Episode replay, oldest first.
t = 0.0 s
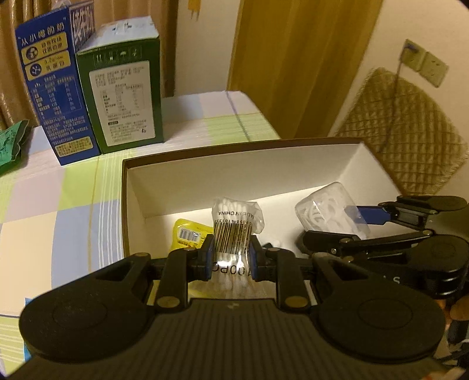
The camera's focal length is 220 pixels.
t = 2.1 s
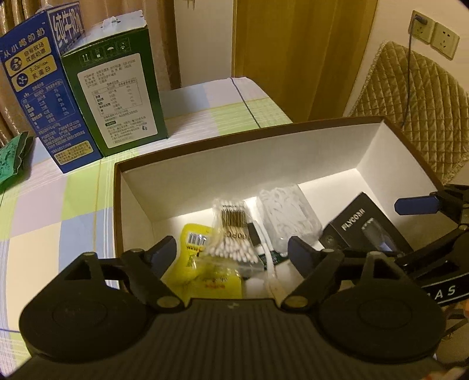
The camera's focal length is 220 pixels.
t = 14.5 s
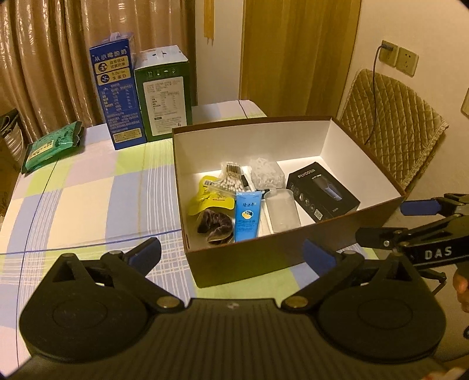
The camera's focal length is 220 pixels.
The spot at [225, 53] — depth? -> 28.8 inches
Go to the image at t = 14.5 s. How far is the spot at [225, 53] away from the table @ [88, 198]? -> 27.5 inches
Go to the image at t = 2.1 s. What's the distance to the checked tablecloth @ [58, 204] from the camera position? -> 10.9 inches
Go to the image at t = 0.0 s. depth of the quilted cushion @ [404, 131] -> 19.1 inches
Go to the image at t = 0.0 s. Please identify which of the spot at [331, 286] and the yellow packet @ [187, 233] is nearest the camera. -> the spot at [331, 286]
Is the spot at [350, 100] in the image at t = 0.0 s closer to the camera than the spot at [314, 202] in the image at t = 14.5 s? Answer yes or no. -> no
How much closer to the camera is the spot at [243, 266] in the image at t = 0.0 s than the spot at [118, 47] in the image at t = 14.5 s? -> 8.0 inches
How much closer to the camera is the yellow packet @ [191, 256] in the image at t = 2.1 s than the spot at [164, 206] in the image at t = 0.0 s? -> 1.8 inches
